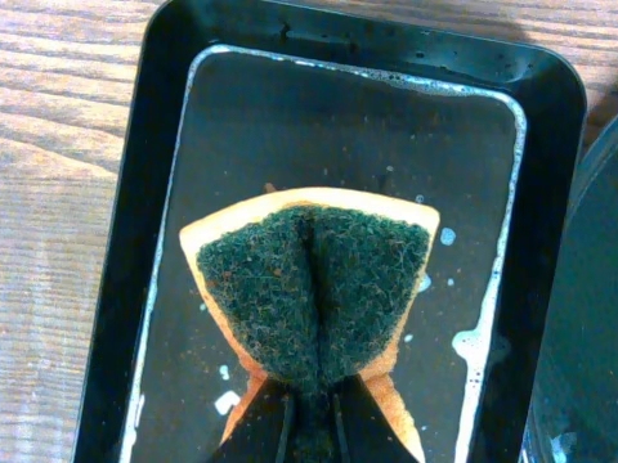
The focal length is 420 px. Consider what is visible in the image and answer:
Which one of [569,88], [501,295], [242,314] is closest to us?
[242,314]

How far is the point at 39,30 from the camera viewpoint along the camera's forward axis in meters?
0.215

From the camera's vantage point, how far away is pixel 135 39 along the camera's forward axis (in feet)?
0.703

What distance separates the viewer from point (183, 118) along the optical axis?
0.688 ft

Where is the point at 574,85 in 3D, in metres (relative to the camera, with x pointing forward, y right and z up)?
(0.168, 0.108, 0.059)

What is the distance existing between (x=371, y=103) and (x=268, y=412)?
0.567ft

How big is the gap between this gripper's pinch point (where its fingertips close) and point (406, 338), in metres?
0.126

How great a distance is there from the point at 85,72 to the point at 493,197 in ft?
0.713

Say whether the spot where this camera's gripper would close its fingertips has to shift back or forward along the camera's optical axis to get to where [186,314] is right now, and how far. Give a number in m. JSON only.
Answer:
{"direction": "forward", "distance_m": 0.116}

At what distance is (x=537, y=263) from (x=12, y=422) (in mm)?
274

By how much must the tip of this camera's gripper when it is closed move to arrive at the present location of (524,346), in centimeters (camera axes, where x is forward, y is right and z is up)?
(9.0, 9.7, -1.8)

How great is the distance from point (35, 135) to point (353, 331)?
21.2 centimetres

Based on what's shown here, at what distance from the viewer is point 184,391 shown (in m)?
0.212

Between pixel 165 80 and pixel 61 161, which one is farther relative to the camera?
pixel 61 161

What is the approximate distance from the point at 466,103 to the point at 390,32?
0.057 m

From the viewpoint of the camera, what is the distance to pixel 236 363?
0.212m

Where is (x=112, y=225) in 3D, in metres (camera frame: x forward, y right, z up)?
(0.173, -0.081, 0.002)

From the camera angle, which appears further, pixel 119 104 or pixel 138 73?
pixel 119 104

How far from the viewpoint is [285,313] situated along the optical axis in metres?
0.083

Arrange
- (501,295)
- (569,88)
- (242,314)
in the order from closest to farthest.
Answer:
1. (242,314)
2. (569,88)
3. (501,295)

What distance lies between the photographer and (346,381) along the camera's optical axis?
7.9 centimetres

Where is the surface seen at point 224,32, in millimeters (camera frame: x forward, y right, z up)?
(199, -40, 95)

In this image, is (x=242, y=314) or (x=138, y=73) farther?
(x=138, y=73)

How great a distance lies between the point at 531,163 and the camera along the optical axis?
7.89 inches

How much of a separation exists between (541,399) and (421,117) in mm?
154

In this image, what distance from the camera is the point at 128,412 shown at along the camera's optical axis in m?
0.210

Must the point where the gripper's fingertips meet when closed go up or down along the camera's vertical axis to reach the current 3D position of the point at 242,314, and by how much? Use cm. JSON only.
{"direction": "up", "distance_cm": 1.7}
